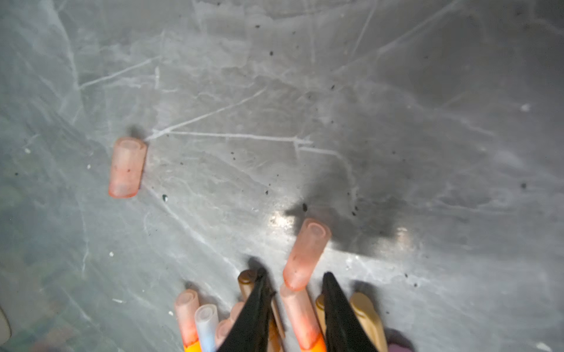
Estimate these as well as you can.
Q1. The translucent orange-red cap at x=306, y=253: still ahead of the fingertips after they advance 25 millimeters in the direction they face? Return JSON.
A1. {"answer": false}

